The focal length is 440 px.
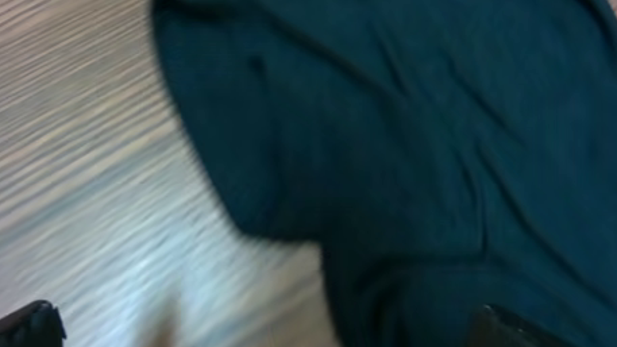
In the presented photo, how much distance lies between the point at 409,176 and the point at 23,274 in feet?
0.580

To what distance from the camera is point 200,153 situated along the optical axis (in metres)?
0.198

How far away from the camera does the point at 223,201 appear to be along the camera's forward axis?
19.5 centimetres

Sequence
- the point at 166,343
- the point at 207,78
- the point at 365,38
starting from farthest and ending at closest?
the point at 365,38 > the point at 207,78 > the point at 166,343

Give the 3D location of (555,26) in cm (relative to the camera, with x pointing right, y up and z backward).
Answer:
(12.9, 7.7, -24.1)

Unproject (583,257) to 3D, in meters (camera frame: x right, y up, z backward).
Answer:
(0.124, -0.038, -0.211)

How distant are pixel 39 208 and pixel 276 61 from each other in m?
0.129

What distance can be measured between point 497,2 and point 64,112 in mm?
229

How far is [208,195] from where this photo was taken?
19.5 centimetres

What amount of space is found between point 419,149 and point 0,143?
19.6 cm

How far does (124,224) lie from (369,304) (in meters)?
0.112

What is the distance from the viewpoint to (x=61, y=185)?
0.187 m

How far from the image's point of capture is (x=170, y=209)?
0.191m

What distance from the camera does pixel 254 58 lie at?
0.695 ft

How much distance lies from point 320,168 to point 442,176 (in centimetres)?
5.7

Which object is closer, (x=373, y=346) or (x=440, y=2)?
(x=373, y=346)

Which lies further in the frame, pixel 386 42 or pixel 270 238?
pixel 386 42

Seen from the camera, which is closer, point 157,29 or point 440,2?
point 157,29

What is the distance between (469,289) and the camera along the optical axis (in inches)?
7.86

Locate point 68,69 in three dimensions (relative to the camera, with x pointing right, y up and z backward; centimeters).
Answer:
(-11.7, 5.1, -20.1)

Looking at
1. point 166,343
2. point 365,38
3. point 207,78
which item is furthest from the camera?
point 365,38

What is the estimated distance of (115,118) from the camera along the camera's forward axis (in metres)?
0.199

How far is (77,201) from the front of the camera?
186mm
